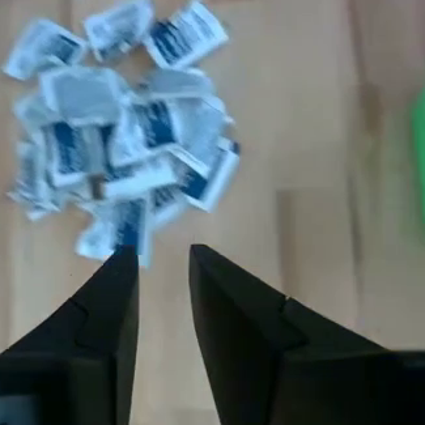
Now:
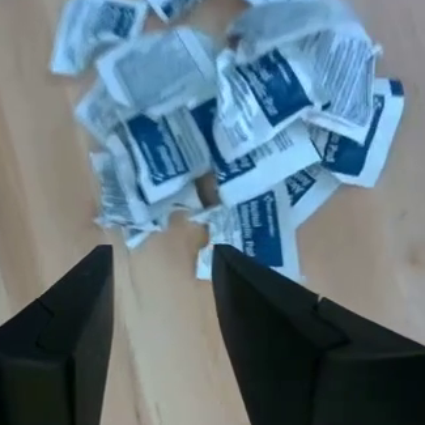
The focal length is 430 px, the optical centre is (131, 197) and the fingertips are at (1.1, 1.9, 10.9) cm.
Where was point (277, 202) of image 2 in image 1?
[146, 208]
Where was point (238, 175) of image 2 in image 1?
[120, 180]
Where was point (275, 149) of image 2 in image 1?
[150, 168]
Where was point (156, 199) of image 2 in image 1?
[59, 185]
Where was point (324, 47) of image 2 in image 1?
[194, 109]
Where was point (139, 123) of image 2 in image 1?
[60, 127]
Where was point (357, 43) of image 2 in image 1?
[216, 112]
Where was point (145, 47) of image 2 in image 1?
[79, 75]
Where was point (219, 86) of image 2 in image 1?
[119, 114]
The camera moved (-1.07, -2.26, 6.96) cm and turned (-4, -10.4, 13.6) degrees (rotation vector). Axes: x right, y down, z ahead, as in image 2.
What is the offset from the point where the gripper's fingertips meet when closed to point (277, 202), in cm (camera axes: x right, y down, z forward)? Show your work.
Same point in image 1: (146, 208)
Lens distortion: small
Corrected for the turn = (146, 208) rotated by (4, 10.4, -13.6) degrees = (223, 165)
Shift in x = 223 - 277 = -54 px
Pixels from centre = 223 - 131 = 92 px
Depth = (focal length * move right - pixels from centre * move ahead) / shift = (430 * (-1.07) - 92 * 6.96) / (-54) = (-460.1 - 640.32) / (-54) = -1100.42 / (-54) = 20.4 cm
Right of the camera = (x - centre x) * depth / focal length = (277 - 131) * 20.4 / 430 = 6.9 cm
Down from the camera = (y - centre y) * depth / focal length = (202 - 197) * 20.4 / 430 = 0.2 cm
From the fingertips = (right, down, depth) - fingertips = (6.9, 0.2, 20.4) - (1.1, 1.9, 10.9) = (5.8, -1.7, 9.5) cm
Would the fingertips close on that exact spot? no
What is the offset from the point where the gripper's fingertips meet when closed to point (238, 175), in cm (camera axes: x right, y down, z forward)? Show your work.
Same point in image 1: (120, 180)
Lens distortion: small
Corrected for the turn = (120, 180) rotated by (4, 10.4, -13.6) degrees = (191, 143)
Shift in x = 191 - 238 = -47 px
Pixels from centre = 191 - 131 = 60 px
Depth = (focal length * move right - pixels from centre * move ahead) / shift = (430 * (-1.07) - 60 * 6.96) / (-47) = (-460.1 - 417.6) / (-47) = -877.7 / (-47) = 18.7 cm
Right of the camera = (x - centre x) * depth / focal length = (238 - 131) * 18.7 / 430 = 4.7 cm
Down from the camera = (y - centre y) * depth / focal length = (175 - 197) * 18.7 / 430 = -1.0 cm
From the fingertips = (right, down, depth) - fingertips = (4.7, -1.0, 18.7) - (1.1, 1.9, 10.9) = (3.6, -2.9, 7.8) cm
Would the fingertips close on that exact spot? no
